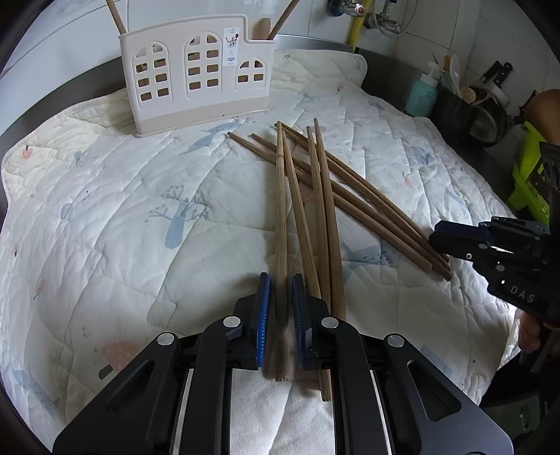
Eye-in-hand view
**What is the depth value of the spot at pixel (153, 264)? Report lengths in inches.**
4.8 inches.

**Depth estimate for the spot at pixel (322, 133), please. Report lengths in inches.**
9.6 inches.

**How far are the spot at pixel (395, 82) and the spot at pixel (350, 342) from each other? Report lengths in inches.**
26.3 inches.

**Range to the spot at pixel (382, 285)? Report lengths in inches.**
5.1 inches.

